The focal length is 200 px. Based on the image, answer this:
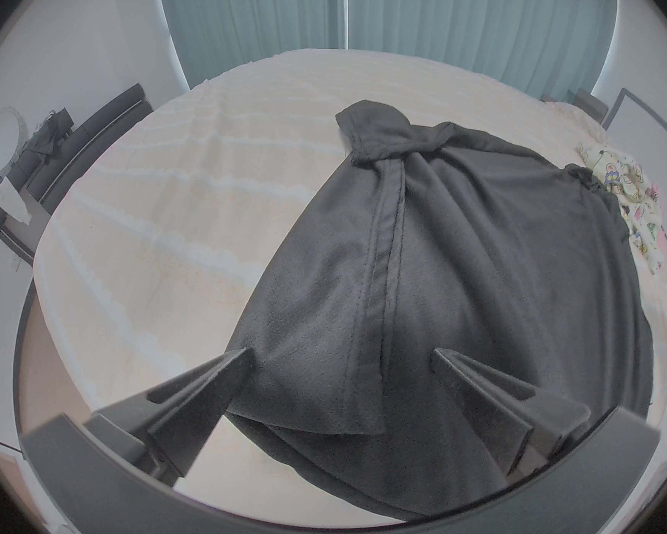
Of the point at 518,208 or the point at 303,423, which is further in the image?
the point at 518,208

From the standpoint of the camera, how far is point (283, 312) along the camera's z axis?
9.9cm

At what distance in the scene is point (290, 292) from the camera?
0.105 metres

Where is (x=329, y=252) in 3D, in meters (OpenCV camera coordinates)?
(-0.002, -0.009, 0.119)

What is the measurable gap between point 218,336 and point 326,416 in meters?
0.074

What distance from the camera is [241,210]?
0.147 meters

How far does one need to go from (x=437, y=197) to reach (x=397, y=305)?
8.8cm

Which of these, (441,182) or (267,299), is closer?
(267,299)

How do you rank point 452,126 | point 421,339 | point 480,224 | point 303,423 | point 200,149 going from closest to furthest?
point 303,423
point 421,339
point 480,224
point 452,126
point 200,149

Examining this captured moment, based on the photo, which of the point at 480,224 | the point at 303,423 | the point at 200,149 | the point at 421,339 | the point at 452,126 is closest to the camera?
the point at 303,423

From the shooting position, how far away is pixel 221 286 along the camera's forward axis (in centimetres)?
11.8

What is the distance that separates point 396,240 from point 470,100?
1.514ft

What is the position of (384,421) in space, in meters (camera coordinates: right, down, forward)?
(0.022, 0.071, 0.076)

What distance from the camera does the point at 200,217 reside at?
0.147 metres

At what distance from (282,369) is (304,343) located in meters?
0.016

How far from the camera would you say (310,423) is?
7.4cm

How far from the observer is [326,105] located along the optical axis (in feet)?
0.791

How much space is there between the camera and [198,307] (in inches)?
4.41

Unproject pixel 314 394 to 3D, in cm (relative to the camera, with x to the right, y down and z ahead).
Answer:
(-0.9, 5.5, 7.9)

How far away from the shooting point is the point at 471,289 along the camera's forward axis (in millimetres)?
106

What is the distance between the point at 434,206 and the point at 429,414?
13.1 centimetres

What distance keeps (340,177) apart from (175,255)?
0.480 feet

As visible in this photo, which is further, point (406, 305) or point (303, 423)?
point (406, 305)
